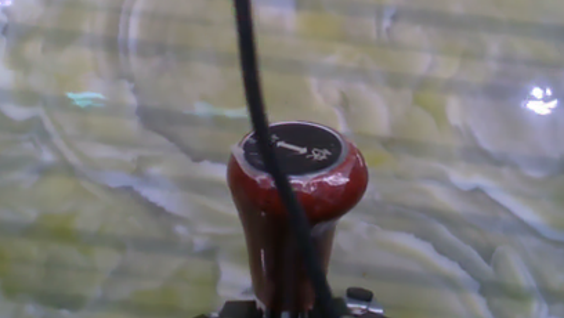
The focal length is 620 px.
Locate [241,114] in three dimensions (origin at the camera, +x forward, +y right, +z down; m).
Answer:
(0.384, -0.025, -0.028)

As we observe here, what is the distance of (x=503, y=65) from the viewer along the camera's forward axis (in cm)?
37.8

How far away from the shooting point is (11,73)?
386 millimetres

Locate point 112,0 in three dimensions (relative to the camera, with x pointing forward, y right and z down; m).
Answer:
(0.381, -0.103, -0.097)

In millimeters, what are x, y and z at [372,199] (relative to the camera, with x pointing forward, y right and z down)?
(386, 56, 25)

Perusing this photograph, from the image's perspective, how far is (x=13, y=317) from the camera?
0.396m

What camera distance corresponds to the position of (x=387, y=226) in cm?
38.7

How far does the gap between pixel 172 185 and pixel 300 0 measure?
139mm

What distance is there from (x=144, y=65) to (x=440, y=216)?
205mm

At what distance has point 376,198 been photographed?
38.6cm

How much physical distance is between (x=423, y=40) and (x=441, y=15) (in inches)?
0.73

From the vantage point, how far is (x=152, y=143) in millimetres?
387

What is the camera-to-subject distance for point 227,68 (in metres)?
0.382

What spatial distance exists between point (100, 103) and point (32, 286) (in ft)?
0.398

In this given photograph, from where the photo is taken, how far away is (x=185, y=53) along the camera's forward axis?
382mm

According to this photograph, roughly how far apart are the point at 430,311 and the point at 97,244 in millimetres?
211

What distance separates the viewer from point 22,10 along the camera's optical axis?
0.383m

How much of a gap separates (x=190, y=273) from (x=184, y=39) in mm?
144
